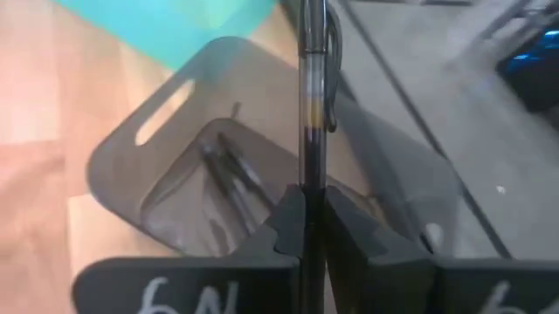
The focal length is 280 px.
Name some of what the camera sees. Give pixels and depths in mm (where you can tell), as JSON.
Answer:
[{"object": "shaft", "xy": [311, 170], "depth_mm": 96}, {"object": "black pen", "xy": [313, 96], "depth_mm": 91}, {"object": "clip", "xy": [332, 92]}]

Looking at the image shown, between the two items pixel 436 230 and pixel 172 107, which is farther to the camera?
pixel 172 107

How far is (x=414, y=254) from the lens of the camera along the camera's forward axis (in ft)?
0.199

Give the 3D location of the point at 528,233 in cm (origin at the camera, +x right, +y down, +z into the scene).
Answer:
(136.2, 42.2, 153.4)

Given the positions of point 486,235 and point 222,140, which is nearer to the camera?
point 222,140

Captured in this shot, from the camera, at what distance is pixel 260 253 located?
0.196 ft

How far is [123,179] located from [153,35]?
0.505ft

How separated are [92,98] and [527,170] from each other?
91.61 inches

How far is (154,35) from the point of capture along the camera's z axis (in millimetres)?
277

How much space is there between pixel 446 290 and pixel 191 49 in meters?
0.298

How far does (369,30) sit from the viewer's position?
2.025 meters

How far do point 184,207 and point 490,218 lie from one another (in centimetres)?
178.6

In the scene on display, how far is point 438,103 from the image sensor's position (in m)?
1.844

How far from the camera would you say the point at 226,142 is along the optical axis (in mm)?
245

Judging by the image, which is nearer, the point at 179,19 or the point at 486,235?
the point at 179,19

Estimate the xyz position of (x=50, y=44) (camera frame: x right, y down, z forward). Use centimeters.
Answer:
(-19.5, -9.5, 23.9)

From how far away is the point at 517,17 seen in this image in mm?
2424

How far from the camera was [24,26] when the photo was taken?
239 millimetres
